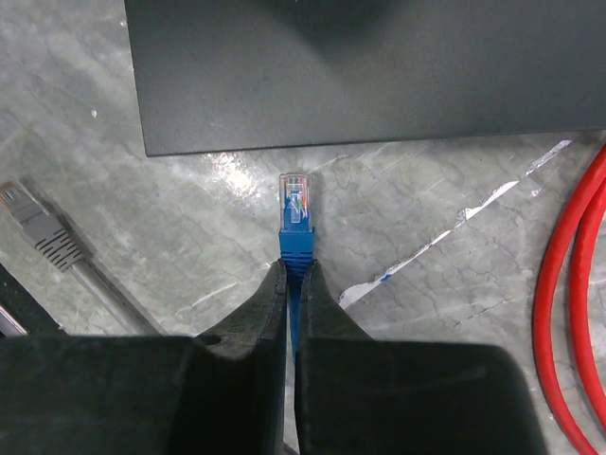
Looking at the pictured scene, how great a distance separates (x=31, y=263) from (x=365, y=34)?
0.546 ft

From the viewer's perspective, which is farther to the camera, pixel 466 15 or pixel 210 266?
pixel 210 266

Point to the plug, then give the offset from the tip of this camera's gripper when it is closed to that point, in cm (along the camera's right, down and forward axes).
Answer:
(295, 201), offset (0.0, -2.7, -1.5)

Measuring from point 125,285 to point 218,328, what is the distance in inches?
3.85

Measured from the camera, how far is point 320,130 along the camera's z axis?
4.53 inches

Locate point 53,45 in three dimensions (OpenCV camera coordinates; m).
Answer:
(-0.099, -0.070, 0.143)

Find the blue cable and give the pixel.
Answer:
[294, 313]

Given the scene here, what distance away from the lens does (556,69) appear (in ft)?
0.351

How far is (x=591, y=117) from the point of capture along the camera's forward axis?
4.30 inches

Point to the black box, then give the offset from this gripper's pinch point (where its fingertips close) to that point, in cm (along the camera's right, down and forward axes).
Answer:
(360, 66), offset (2.0, -6.6, -3.9)

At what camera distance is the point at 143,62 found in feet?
0.378

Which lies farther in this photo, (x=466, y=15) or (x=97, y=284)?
(x=97, y=284)

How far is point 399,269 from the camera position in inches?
5.87

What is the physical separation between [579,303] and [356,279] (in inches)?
3.31

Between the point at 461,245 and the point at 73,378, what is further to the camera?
the point at 461,245

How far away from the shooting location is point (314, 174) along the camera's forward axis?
14.4 centimetres

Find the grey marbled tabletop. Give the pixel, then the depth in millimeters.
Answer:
(426,218), 144 millimeters

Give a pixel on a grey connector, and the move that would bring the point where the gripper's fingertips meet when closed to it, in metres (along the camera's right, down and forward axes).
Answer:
[38, 232], offset (-0.103, -0.016, -0.002)

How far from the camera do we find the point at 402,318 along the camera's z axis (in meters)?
0.153

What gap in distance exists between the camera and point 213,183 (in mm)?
148

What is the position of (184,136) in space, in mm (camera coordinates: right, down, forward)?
(-41, -29, 120)

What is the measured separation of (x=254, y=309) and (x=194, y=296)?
0.241 feet
